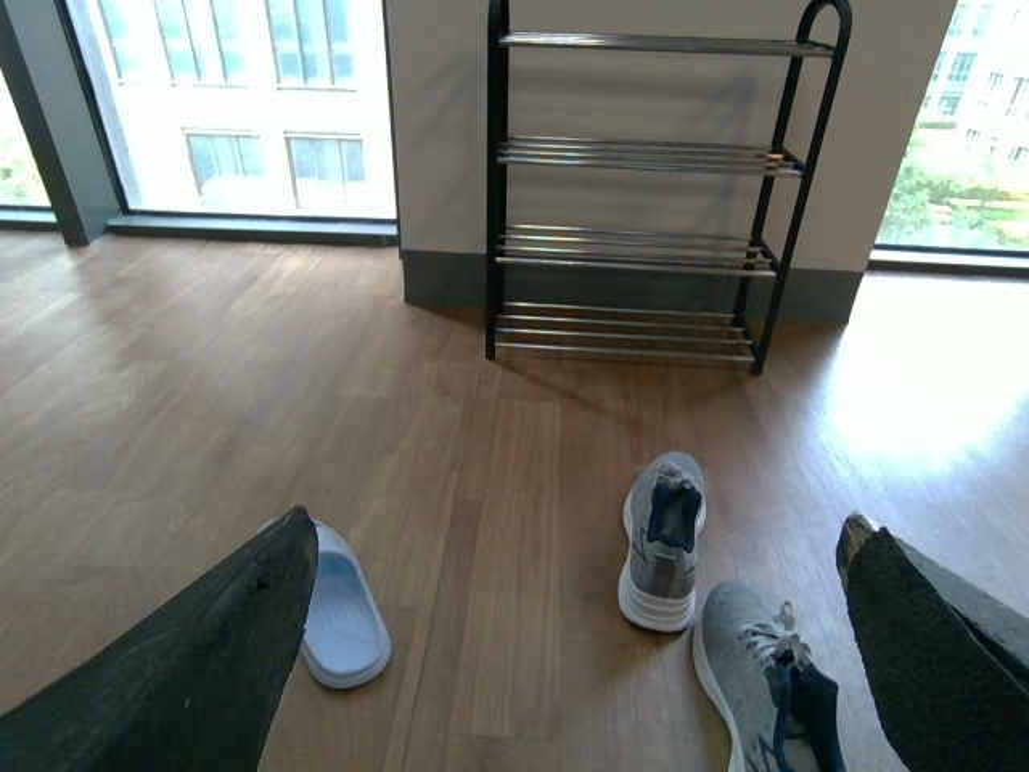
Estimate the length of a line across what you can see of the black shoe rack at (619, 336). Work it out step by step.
True size ≈ 51.9 cm
Edges: (488, 185), (810, 187)
Size in the image = sqrt((810 - 488)^2 + (187 - 185)^2) = 322 px
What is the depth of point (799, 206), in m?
1.04
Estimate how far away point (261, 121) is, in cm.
176.8
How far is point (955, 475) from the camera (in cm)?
90.3
